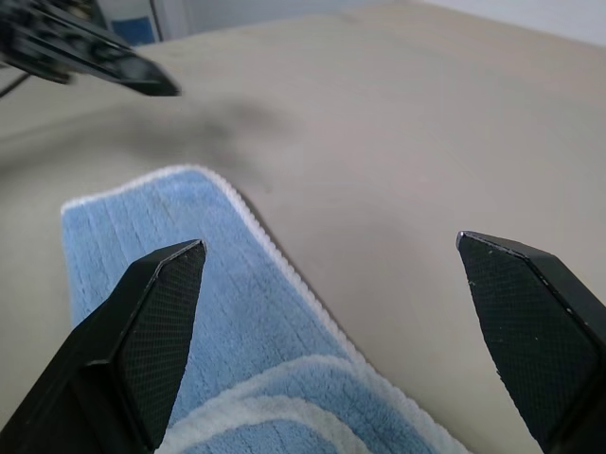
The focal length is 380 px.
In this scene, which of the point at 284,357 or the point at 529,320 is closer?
the point at 529,320

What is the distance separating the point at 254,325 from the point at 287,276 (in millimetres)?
34

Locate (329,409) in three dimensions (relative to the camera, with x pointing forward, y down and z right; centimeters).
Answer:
(15.2, 7.5, 1.3)

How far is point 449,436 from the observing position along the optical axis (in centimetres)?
14.1

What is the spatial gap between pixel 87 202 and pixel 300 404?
208 millimetres

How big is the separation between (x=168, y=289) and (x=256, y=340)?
11.0 centimetres

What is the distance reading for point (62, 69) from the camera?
0.231 m

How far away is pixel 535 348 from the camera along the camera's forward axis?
71 millimetres

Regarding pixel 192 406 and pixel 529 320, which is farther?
pixel 192 406

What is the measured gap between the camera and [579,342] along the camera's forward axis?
0.198 ft

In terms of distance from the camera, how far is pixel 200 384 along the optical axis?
0.164 meters

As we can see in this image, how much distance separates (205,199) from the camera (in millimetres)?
261

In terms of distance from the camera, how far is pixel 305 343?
0.176 meters

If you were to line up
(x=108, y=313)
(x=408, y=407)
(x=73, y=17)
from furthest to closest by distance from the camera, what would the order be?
(x=73, y=17) > (x=408, y=407) > (x=108, y=313)

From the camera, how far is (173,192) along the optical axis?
268 mm

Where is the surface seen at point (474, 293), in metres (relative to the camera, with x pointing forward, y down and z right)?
(0.094, 0.017, 0.045)

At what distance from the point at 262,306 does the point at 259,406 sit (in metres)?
0.050

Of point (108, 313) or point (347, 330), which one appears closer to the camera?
point (108, 313)

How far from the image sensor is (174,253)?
0.084 metres

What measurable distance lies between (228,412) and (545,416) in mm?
122

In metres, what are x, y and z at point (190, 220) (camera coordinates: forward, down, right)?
(0.244, -0.004, -0.070)

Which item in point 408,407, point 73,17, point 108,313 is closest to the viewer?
point 108,313

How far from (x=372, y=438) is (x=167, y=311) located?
0.352ft
